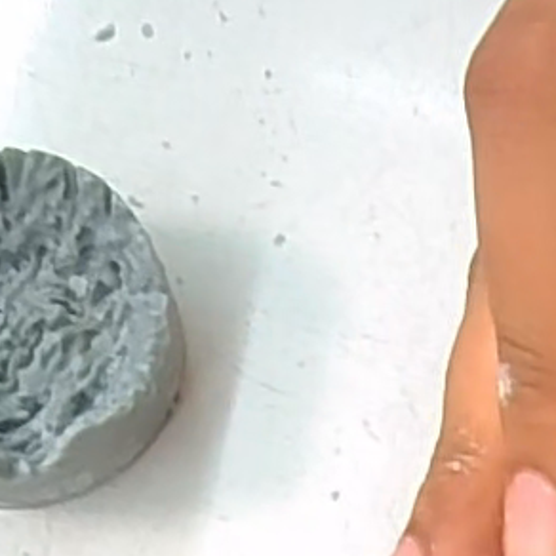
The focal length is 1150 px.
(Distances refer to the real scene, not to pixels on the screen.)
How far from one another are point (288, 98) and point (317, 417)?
0.205ft

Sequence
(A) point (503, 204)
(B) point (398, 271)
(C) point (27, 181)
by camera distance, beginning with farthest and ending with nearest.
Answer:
(B) point (398, 271), (C) point (27, 181), (A) point (503, 204)

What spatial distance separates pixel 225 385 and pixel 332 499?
2.6 centimetres

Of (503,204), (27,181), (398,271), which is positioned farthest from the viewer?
(398,271)

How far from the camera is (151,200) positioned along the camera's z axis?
21.1 cm

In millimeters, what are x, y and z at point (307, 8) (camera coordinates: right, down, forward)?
(6, -54, 227)

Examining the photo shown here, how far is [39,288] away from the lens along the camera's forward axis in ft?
0.64

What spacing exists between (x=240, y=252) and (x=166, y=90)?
1.45 inches

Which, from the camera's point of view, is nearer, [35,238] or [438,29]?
[35,238]

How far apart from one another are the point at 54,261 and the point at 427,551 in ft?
0.32

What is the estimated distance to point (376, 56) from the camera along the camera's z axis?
224 millimetres

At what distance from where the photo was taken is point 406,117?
219 mm

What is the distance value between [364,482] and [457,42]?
8.9cm

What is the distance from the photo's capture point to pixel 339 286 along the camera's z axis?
0.21m

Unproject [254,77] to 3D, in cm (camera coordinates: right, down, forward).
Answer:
(-0.5, -3.9, 22.2)

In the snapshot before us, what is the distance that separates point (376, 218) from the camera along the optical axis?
0.21m

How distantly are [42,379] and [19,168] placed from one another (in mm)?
35

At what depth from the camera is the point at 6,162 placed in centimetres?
18.5

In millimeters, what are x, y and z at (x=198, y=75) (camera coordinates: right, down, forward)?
(-15, -39, 223)

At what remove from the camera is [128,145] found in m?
0.22

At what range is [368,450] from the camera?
7.73 inches

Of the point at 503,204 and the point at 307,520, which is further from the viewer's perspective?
the point at 307,520

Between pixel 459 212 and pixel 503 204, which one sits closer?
pixel 503 204
